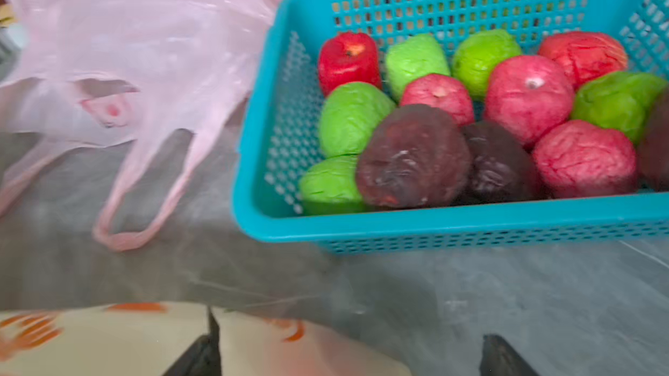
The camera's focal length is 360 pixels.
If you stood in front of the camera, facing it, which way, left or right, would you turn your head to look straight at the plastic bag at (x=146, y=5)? right
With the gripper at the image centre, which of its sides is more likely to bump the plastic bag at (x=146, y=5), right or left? left
